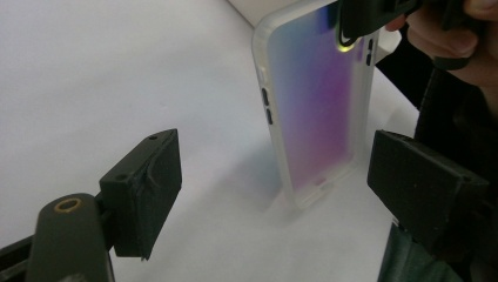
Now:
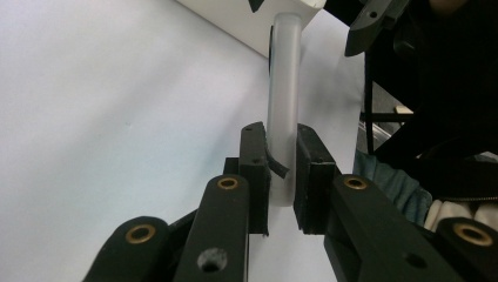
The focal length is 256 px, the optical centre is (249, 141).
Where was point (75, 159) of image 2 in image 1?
[98, 118]
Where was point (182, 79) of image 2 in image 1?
[230, 82]
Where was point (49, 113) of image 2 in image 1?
[91, 68]
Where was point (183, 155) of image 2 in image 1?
[209, 154]
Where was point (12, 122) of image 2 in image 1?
[53, 64]
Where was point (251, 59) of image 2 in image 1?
hidden
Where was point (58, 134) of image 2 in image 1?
[91, 89]
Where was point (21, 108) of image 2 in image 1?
[67, 55]
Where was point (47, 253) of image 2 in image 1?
[24, 205]
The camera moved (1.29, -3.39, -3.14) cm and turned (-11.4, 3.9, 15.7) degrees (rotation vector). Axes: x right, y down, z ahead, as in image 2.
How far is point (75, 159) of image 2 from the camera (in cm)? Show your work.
Same point in image 1: (98, 118)
Lens distortion: small
With the camera's turn undone = (98, 118) rotated by (11.4, -3.9, -15.7) degrees = (62, 111)
Parallax in y = 111 - 159 = -48 px
Pixels from centre = 111 - 141 = -30 px
Depth = (focal length · move down - pixels from centre · move ahead) / parallax = (256 · (-3.39) - (-30) · (-3.14)) / (-48) = (-867.84 - 94.2) / (-48) = -962.04 / (-48) = 20.0 cm
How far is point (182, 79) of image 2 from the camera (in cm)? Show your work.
Same point in image 1: (230, 82)
Lens distortion: small
With the camera's turn undone = (230, 82) rotated by (11.4, -3.9, -15.7) degrees = (187, 35)
Parallax in y = 35 - 79 = -44 px
Pixels from centre = 35 - 141 = -106 px
Depth = (focal length · move down - pixels from centre · move ahead) / parallax = (256 · (-3.39) - (-106) · (-3.14)) / (-44) = (-867.84 - 332.84) / (-44) = -1200.68 / (-44) = 27.3 cm
